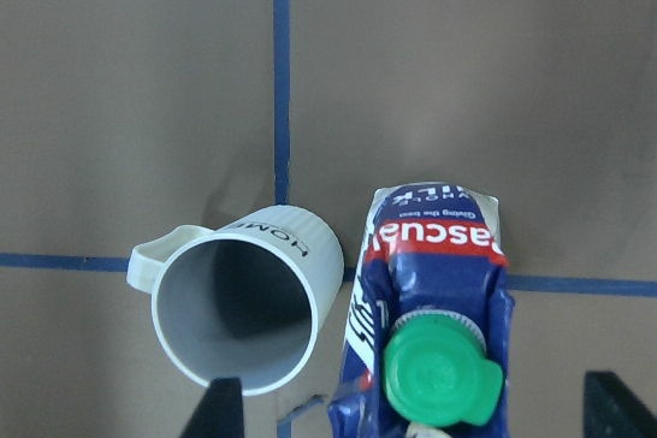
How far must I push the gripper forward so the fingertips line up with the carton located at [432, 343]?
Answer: 0.6 centimetres along the approach axis.
